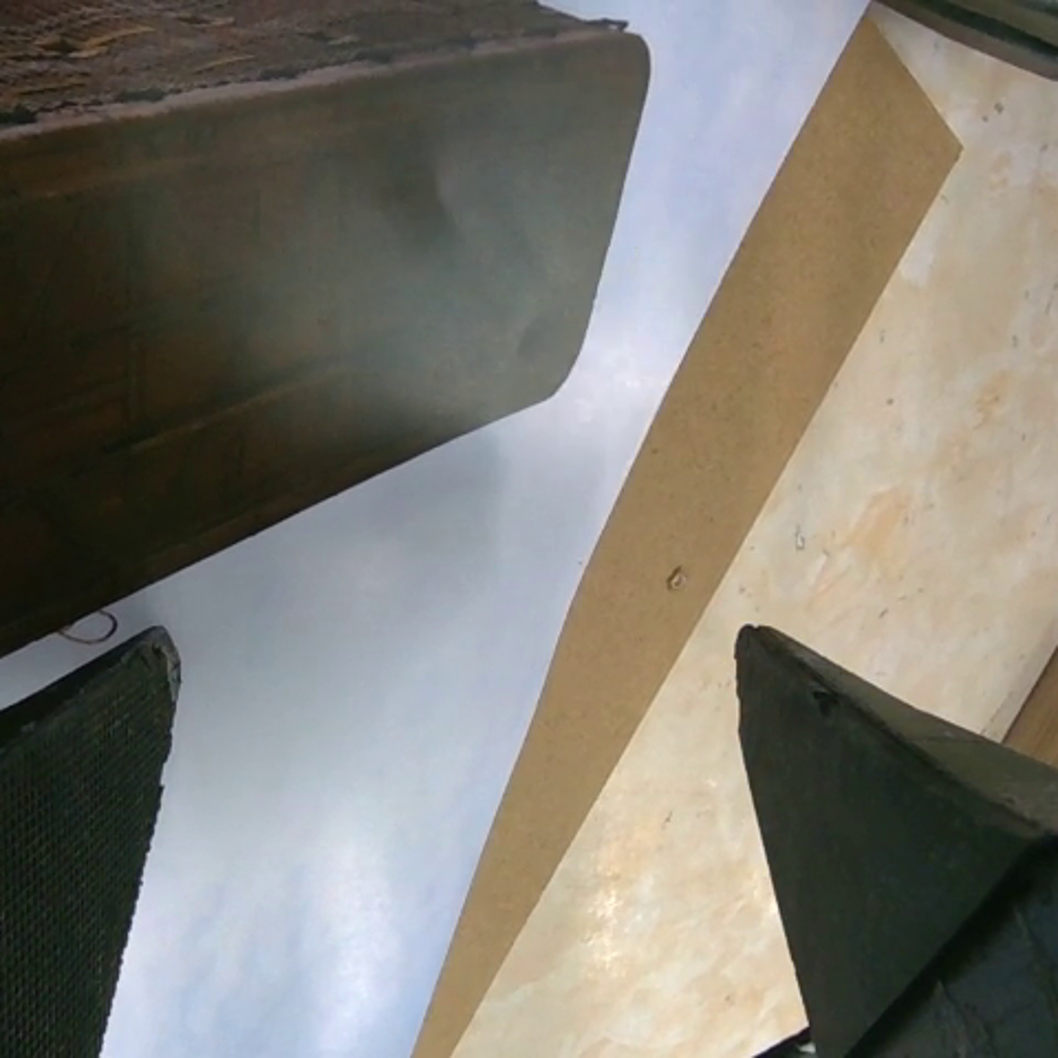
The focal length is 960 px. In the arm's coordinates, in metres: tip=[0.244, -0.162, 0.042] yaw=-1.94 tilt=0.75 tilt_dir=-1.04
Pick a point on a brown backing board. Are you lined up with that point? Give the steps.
Brown backing board: pixel (851, 192)
Going straight down, the gripper lands at: (384, 598)
Error right in the picture ≈ 0.105 m
Error up in the picture ≈ 0.071 m
Picture right, in the arm's axes = (cos(yaw), sin(yaw)) = (cos(-1.94), sin(-1.94)) = (-0.361, -0.933)
Picture up, in the arm's axes = (-sin(yaw), cos(yaw)) = (0.933, -0.361)
Move = error right × picture right + error up × picture up = 0.105 × (-0.361, -0.933) + 0.071 × (0.933, -0.361) = (0.028, -0.124) m
New position = tip + move = (0.244, -0.162) + (0.028, -0.124) = (0.272, -0.286) m
Length of the move = √(0.028² + (-0.124)²) = 0.127 m
Lined up (within 0.02 m)? 0.127 ≥ 0.02, so no
